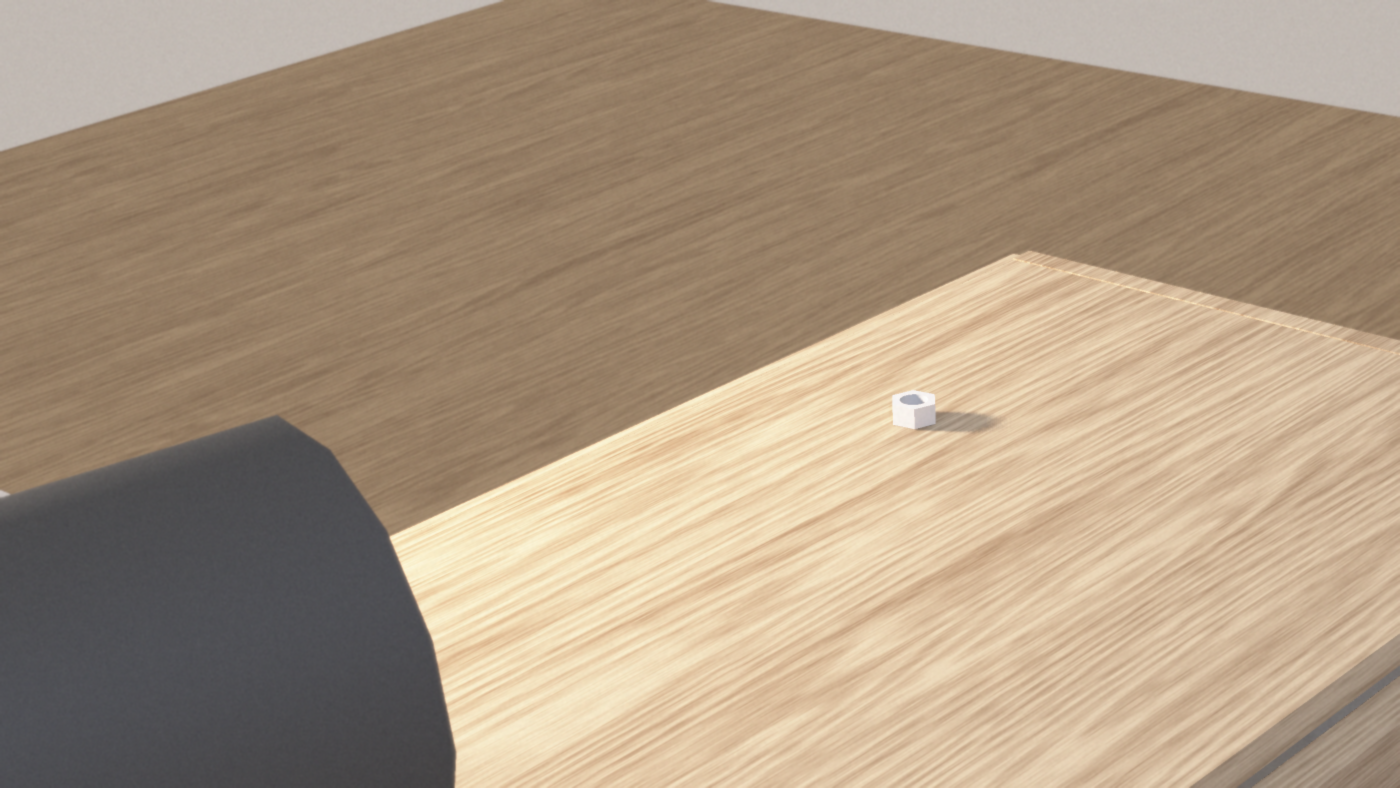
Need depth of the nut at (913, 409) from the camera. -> approx. 76.5 centimeters
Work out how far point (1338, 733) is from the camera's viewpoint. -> approx. 61.6 centimeters
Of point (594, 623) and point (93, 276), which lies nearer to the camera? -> point (594, 623)
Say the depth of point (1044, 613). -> approx. 65.6 centimeters
